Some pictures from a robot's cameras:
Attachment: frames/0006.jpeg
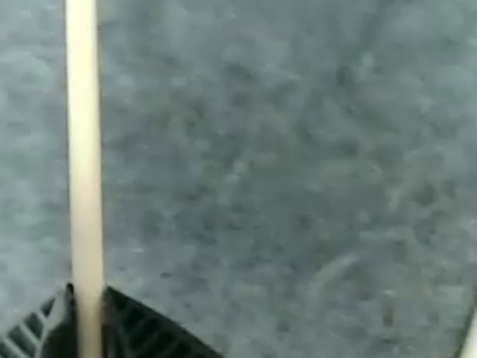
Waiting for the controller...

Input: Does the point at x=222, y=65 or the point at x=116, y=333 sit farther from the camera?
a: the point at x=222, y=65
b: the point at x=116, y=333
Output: a
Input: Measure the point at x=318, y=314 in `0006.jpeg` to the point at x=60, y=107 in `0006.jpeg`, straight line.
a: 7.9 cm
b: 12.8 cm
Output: a
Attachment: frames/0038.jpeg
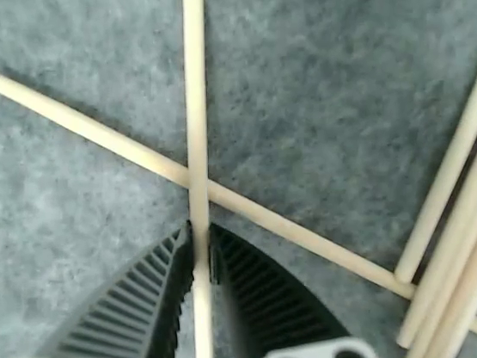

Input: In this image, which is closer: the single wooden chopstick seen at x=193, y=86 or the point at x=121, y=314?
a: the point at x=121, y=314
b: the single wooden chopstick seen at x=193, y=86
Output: a
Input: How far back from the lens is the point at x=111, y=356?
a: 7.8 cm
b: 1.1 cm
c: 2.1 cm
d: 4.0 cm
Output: a
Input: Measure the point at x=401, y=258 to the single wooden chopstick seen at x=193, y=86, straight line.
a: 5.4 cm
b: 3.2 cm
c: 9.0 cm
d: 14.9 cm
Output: c
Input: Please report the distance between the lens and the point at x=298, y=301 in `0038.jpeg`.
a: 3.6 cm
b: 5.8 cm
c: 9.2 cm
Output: c
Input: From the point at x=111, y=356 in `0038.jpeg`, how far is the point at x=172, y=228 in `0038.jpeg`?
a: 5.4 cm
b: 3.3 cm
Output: a
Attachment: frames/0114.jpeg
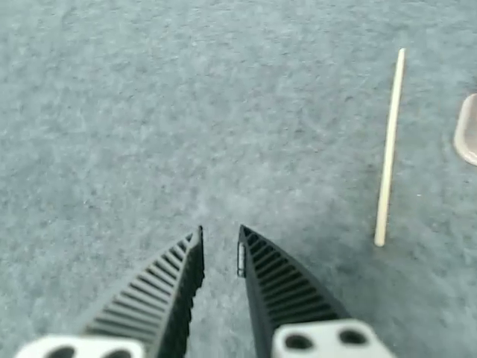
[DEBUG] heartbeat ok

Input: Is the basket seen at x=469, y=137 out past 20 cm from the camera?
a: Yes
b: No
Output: a
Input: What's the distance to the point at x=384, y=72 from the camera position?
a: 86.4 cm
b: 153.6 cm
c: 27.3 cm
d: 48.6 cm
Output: c
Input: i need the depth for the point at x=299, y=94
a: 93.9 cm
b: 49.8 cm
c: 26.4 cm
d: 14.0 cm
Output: c
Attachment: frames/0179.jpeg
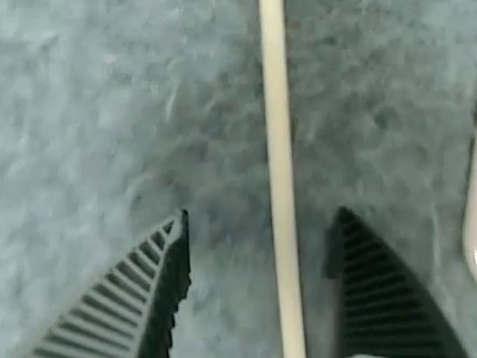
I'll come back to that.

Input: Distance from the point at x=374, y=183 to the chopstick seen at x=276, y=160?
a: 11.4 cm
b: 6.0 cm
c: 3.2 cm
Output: c
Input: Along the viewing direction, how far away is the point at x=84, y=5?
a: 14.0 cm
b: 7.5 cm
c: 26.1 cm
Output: a
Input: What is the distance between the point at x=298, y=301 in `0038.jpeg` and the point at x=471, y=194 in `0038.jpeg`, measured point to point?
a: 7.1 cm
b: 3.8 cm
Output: a
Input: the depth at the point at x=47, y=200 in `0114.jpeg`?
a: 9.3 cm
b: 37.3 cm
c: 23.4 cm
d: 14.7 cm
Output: c
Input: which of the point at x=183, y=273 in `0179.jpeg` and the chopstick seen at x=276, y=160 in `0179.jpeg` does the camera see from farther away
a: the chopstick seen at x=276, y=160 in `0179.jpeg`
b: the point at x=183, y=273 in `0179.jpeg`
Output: a
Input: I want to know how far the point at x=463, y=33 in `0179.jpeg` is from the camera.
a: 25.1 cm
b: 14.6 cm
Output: b
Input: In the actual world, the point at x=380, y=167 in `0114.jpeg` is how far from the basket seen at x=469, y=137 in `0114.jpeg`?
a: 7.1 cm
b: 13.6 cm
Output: a
